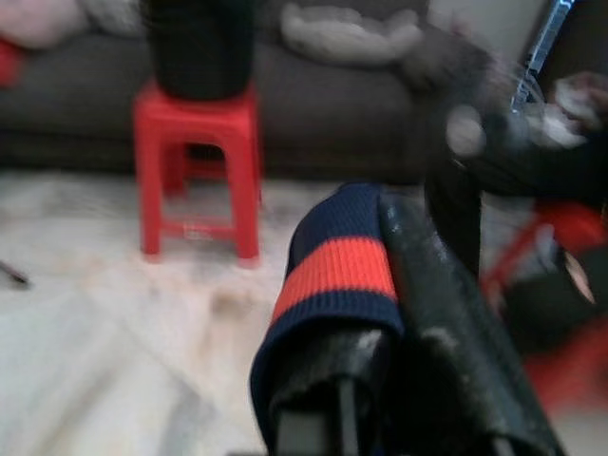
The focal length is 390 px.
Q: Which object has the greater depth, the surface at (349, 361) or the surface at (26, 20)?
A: the surface at (26, 20)
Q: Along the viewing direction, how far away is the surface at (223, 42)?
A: approx. 83.7 cm
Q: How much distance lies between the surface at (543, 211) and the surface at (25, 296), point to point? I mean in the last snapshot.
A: approx. 124.2 cm
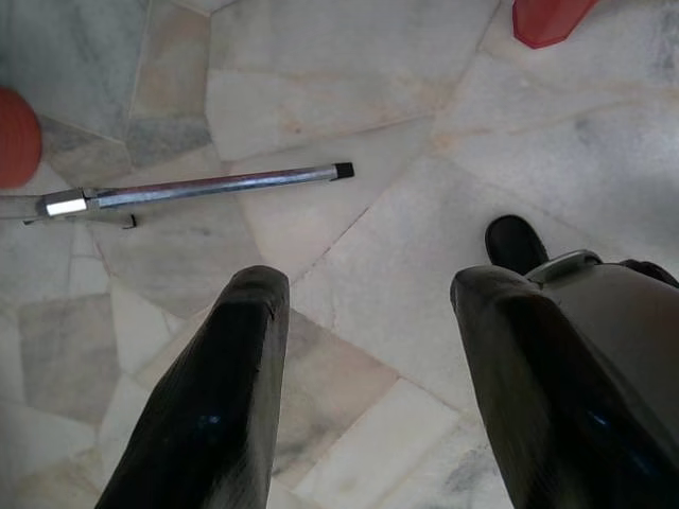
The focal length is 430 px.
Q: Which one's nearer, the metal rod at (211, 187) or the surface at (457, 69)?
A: the metal rod at (211, 187)
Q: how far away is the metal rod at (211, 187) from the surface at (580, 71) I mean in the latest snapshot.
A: approx. 50.1 cm
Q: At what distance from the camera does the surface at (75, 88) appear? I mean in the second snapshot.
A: approx. 76.3 cm
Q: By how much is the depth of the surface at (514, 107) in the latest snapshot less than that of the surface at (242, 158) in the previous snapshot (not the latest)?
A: 35.1 cm
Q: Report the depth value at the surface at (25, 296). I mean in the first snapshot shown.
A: approx. 93.4 cm
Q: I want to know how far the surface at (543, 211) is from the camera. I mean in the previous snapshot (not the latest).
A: approx. 85.7 cm
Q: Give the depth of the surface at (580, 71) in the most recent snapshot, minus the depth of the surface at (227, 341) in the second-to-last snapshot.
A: -34.1 cm
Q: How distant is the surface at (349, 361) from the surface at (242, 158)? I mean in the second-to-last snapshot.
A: approx. 89.9 cm
